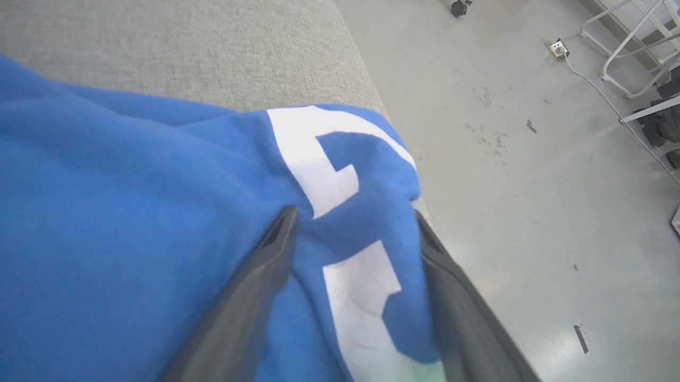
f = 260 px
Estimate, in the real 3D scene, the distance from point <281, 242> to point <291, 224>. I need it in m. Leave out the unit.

0.009

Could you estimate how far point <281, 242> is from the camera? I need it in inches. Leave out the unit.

3.5

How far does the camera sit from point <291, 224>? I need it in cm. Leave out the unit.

9.6

